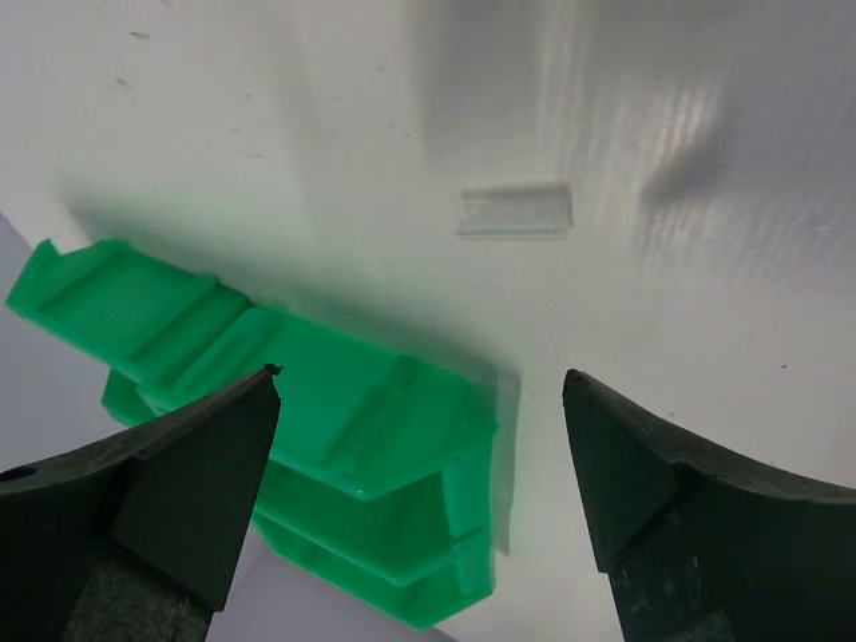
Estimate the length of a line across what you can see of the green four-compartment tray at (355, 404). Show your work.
True size ~ 33.2 cm
Edges: (19, 279), (489, 528)
Size in the image = sqrt((489 - 19)**2 + (528 - 279)**2) = 532 px
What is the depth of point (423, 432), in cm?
23.9
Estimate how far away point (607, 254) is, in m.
0.171
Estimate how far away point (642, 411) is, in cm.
11.1
